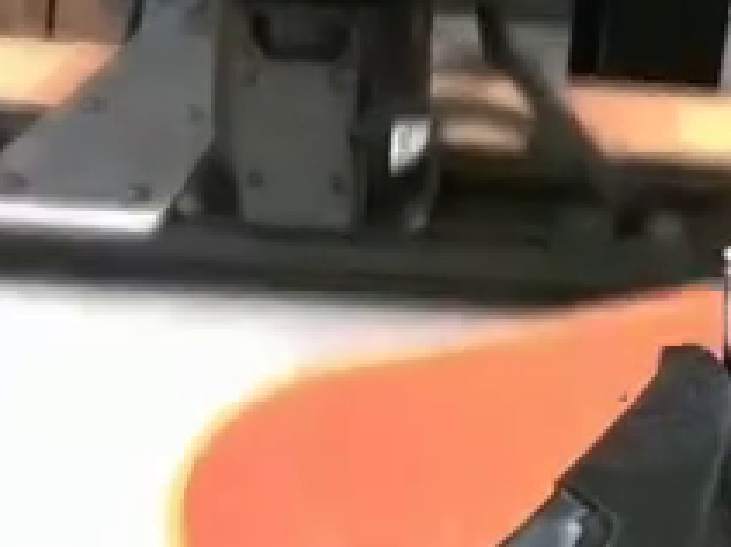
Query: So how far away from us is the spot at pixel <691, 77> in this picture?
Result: 64.2 cm
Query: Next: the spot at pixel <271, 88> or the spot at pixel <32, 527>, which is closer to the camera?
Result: the spot at pixel <32, 527>
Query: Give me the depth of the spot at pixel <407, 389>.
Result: 17.5 cm
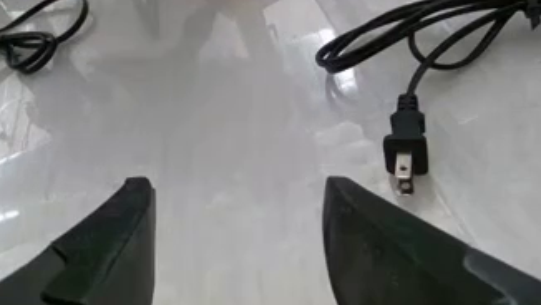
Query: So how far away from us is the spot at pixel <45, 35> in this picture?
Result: 47.1 cm
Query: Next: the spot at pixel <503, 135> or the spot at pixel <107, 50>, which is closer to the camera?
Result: the spot at pixel <503, 135>
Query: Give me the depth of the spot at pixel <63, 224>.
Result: 31.6 cm
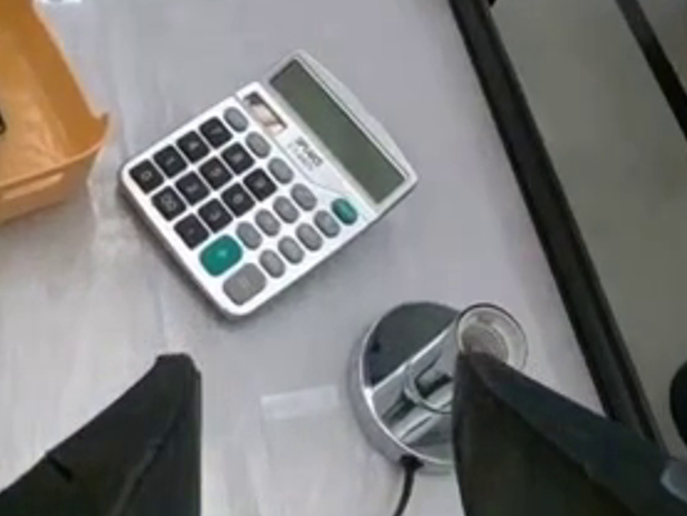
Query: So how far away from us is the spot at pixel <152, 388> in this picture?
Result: 9.2 cm
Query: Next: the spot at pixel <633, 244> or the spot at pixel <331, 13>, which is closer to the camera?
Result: the spot at pixel <331, 13>
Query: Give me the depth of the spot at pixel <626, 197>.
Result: 188.0 cm
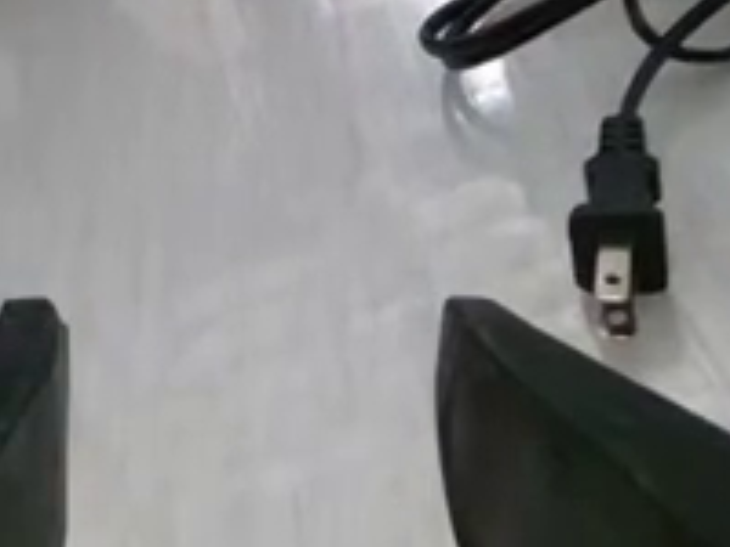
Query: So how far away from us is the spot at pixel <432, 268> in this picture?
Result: 29.3 cm
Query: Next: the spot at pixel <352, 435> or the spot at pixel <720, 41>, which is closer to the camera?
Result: the spot at pixel <352, 435>
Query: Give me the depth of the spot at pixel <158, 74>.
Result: 37.3 cm
